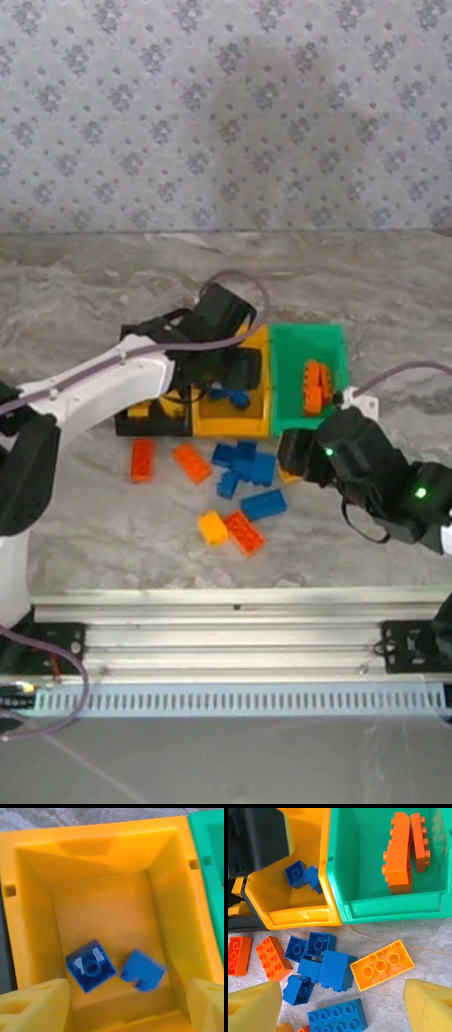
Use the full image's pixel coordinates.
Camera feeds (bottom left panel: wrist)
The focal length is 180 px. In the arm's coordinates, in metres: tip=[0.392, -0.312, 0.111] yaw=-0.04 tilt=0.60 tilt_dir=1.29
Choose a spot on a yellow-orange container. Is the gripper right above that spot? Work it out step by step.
Yellow-orange container: pixel (34, 924)
Spot straight below the gripper: (116, 973)
Error right in the image ≈ -0.053 m
Error up in the image ≈ 0.035 m
Image right, in the arm's axes = (cos(yaw), sin(yaw)) = (cos(-0.04), sin(-0.04)) = (0.999, -0.040)
Image up, in the arm's axes = (-sin(yaw), cos(yaw)) = (0.040, 0.999)
Move = error right · image right + error up · image up = -0.053 · (0.999, -0.040) + 0.035 · (0.040, 0.999) = (-0.052, 0.037) m
Goal = tip + move = (0.392, -0.312) + (-0.052, 0.037) = (0.340, -0.275) m
Distance to move = √((-0.052)² + 0.037²) = 0.064 m
Lined up (within 0.02 m)? 0.064 ≥ 0.02, so no
